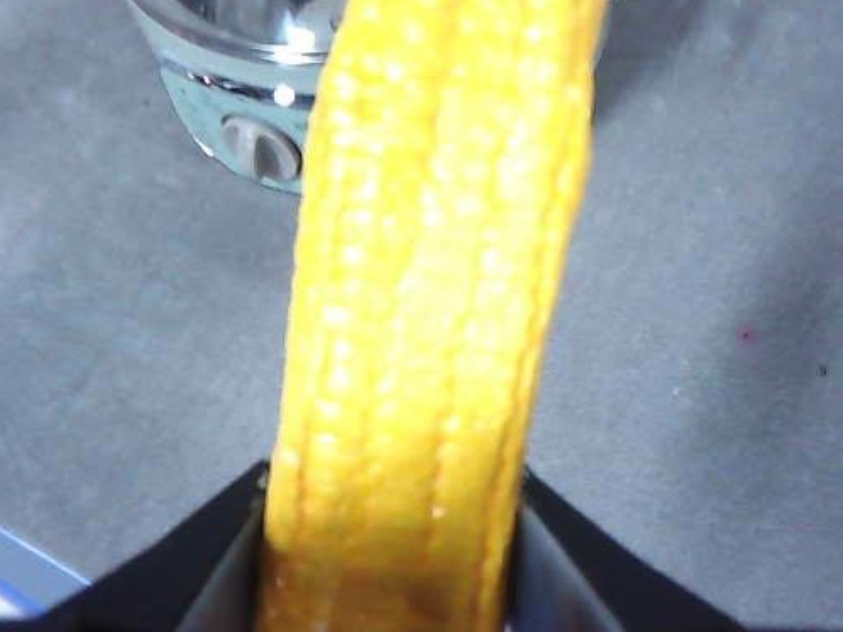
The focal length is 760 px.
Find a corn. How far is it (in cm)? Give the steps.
Pixel: (425, 317)
Endpoints: (290, 315), (544, 345)
Apparent size = √((544 − 290)² + (345 − 315)²) = 256 px
Real size ≈ 3.3 cm
Depth = focal length × real size / apparent size = 760 × 3.3 / 256 = 9.8 cm
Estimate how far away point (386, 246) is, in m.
0.096
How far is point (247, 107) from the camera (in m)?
0.334
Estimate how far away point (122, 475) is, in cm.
39.9
